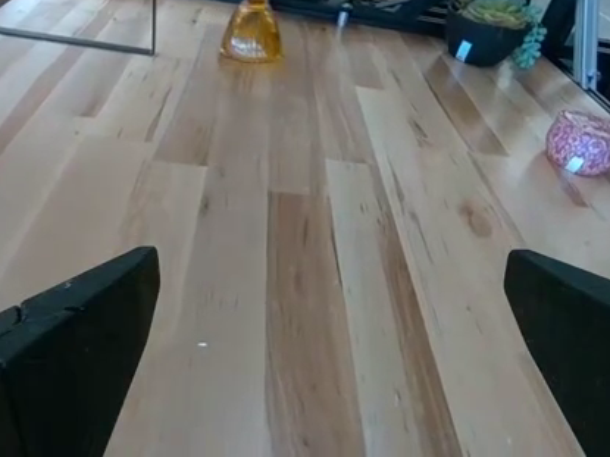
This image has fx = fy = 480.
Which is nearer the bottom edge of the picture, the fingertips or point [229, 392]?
Point [229, 392] is nearer the bottom of the picture than the fingertips.
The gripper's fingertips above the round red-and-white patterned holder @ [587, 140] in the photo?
No.
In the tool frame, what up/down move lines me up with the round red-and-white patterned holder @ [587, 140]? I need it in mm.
Go 38 mm down.
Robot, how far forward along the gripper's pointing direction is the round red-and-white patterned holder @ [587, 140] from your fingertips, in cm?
Around 30.8 cm to go.
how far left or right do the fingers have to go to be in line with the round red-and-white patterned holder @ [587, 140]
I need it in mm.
Estimate: 246 mm right.
